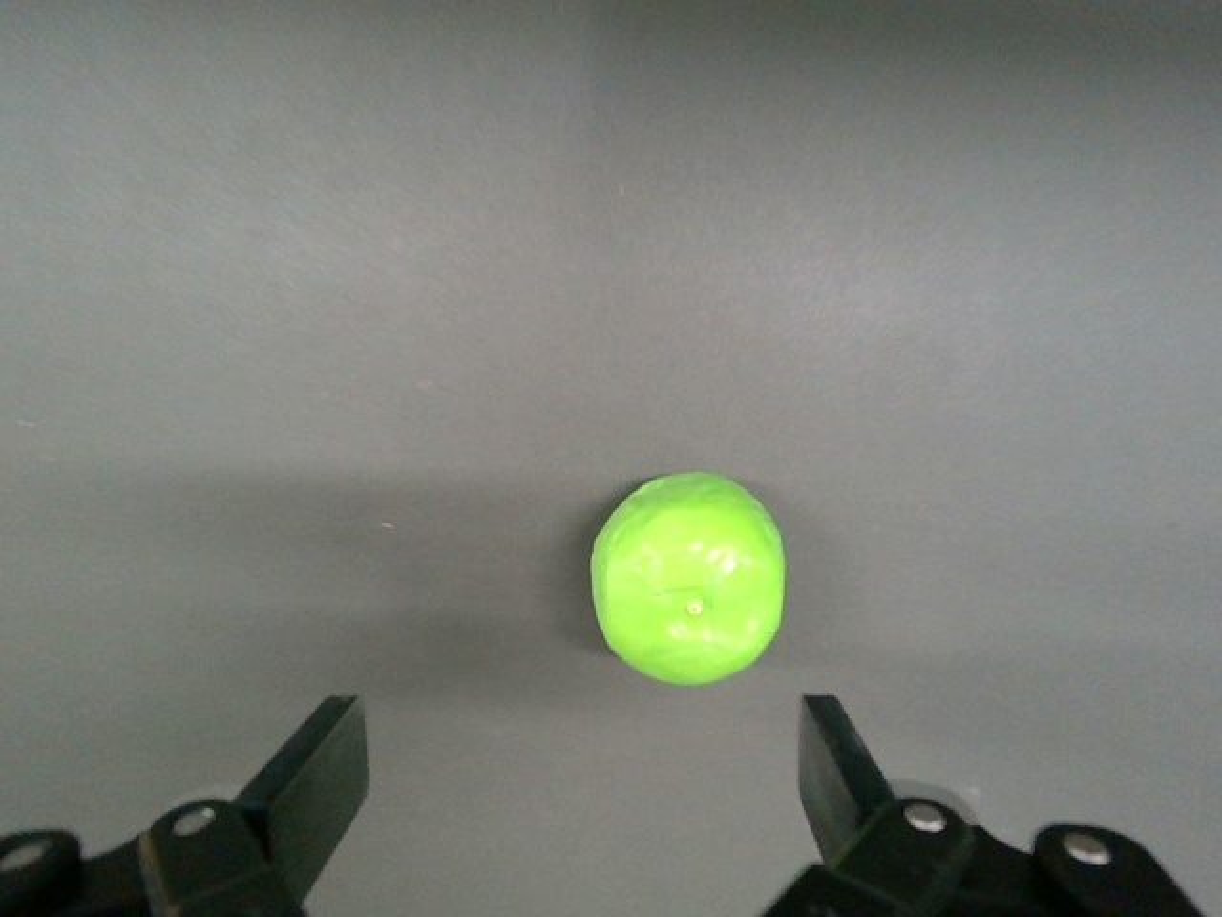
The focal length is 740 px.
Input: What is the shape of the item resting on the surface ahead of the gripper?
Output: The item is roughly spherical, with a slightly uneven outline.
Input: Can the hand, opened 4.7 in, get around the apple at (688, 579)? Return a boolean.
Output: True
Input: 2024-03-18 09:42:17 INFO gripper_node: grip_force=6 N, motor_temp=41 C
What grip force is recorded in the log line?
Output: 6 N
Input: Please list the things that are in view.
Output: A green apple-like object, two black gripper fingers and a grey surface.
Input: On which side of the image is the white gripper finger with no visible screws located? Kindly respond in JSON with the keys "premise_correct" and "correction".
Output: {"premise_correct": false, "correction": "Both gripper fingers are black, and round metallic screw heads are visible on each side."}
